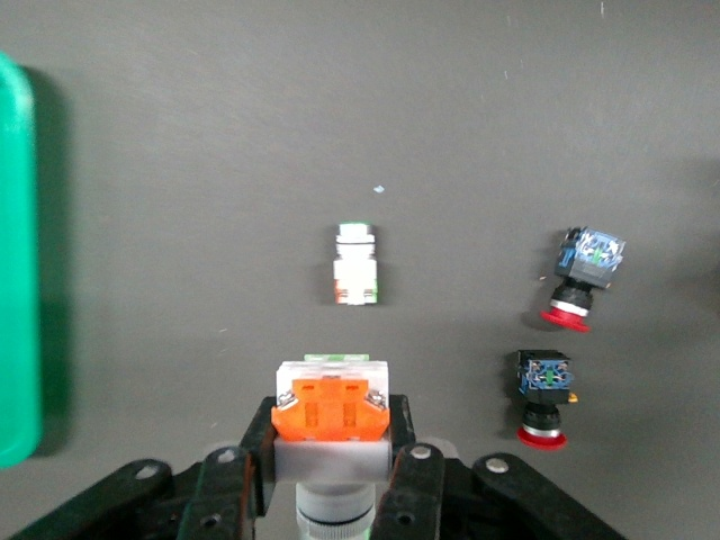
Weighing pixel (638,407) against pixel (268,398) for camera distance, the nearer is pixel (268,398).
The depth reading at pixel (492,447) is 38.1cm.
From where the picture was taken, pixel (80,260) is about 35.8cm away.
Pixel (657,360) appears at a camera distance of 36.7cm.
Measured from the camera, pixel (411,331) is 36.6cm away.
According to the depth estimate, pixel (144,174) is 34.8cm from the camera.
